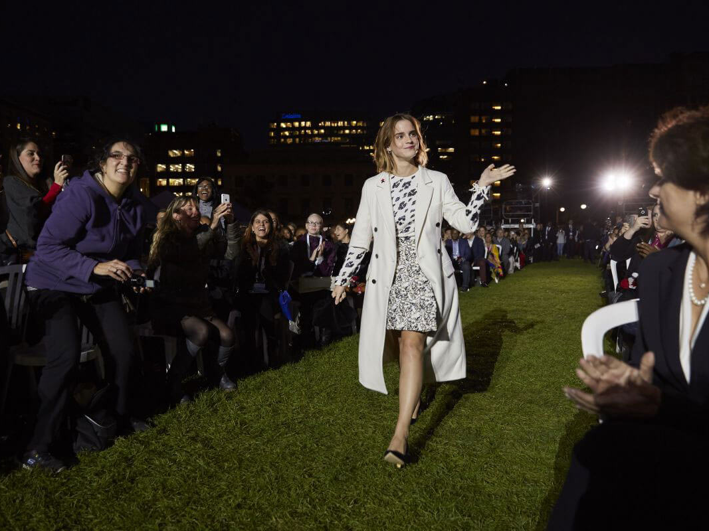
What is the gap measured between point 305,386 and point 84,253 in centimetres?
248

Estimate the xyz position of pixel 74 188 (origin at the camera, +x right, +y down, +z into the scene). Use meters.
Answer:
(-1.92, -0.53, 3.48)

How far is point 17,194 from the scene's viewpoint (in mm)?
4182

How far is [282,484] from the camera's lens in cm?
313

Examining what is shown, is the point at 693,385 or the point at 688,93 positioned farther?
the point at 688,93

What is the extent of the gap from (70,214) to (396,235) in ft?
7.31

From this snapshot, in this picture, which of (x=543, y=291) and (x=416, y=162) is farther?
(x=543, y=291)

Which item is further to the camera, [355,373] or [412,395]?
[355,373]

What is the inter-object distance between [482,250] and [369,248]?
12.4 metres

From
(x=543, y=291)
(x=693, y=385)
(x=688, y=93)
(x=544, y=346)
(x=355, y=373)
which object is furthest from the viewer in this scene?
(x=688, y=93)

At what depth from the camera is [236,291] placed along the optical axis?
5931 millimetres

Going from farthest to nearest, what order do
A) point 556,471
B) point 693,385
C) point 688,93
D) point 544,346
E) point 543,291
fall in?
point 688,93
point 543,291
point 544,346
point 556,471
point 693,385

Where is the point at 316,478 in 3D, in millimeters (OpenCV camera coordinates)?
(-237, 1329, 3216)

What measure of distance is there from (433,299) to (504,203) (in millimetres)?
32069

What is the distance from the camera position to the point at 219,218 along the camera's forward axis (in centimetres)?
538

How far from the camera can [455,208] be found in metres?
3.63

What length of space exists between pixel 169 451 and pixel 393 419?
172 cm

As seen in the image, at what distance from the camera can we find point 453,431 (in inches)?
157

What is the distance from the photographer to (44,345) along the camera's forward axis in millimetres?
3670

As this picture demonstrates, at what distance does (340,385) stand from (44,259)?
2892mm

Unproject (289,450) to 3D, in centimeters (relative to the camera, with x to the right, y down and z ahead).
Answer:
(-46, 131, 364)

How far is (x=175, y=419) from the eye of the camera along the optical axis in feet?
13.7

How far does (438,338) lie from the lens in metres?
3.89
